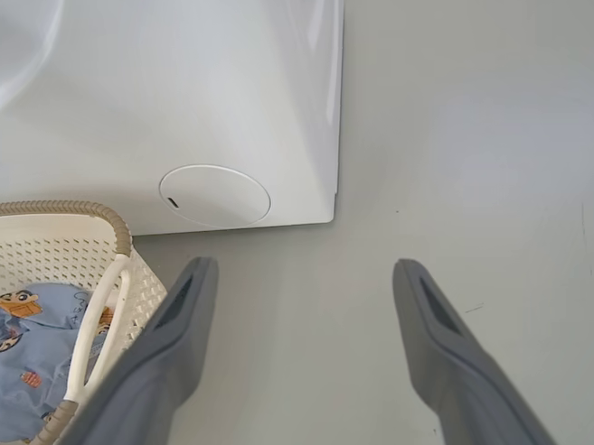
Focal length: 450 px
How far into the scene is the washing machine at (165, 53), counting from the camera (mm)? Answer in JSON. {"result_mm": 281}
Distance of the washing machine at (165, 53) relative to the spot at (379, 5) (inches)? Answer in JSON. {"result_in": 18.9}
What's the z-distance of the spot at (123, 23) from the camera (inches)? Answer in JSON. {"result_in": 10.4}
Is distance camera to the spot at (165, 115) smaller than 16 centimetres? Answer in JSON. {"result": false}
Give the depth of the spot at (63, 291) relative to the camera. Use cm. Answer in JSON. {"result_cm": 48.3}
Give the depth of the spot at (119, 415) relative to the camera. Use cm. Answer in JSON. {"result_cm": 6.5}
